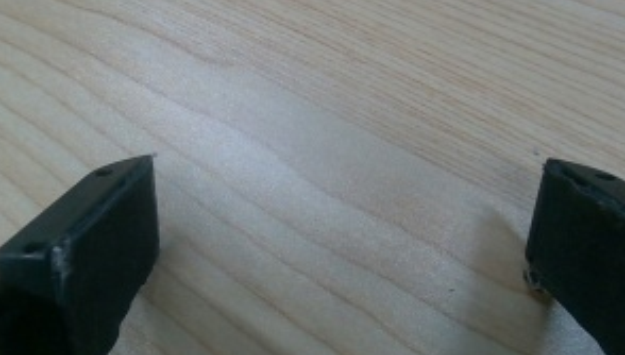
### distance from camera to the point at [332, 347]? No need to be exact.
9 cm

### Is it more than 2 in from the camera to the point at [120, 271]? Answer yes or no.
yes

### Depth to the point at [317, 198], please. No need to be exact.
11 cm

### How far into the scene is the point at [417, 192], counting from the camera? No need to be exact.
11 cm

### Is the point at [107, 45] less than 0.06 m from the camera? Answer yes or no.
no

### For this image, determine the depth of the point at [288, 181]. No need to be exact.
11 cm

